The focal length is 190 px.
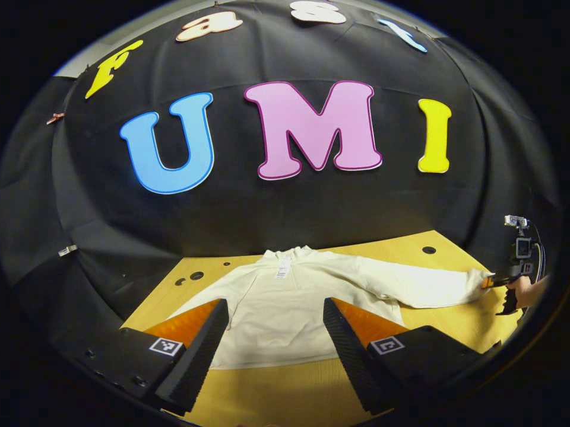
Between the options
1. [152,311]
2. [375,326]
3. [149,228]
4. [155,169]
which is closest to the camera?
[375,326]

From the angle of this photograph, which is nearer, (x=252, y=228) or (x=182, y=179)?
(x=182, y=179)

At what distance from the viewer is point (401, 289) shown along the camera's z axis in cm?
36.7

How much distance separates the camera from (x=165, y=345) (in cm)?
5.7

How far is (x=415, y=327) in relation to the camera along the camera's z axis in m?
0.263

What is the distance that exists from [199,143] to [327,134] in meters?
0.347

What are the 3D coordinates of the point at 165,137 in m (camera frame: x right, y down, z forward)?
(-0.347, -0.259, 0.436)

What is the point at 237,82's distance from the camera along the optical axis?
38.7 centimetres

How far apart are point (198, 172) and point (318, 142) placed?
0.346 metres

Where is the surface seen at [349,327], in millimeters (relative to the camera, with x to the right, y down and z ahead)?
(42, 80, 94)

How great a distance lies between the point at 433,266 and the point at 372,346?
1.882 ft

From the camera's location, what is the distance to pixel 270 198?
0.557 m

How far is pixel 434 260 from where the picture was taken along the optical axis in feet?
1.514

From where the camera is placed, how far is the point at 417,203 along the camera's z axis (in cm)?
54.9

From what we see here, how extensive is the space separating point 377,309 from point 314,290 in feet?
0.578

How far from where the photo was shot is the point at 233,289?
0.470 metres

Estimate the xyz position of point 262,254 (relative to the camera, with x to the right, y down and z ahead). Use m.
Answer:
(-0.083, 0.171, 0.675)

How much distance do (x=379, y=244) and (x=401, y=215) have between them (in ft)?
0.478

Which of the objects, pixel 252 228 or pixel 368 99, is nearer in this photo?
pixel 368 99

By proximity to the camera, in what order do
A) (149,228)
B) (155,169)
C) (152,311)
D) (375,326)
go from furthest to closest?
1. (149,228)
2. (155,169)
3. (152,311)
4. (375,326)

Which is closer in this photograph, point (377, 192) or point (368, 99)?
point (368, 99)

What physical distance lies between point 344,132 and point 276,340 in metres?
0.582

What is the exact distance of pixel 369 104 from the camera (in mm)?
411
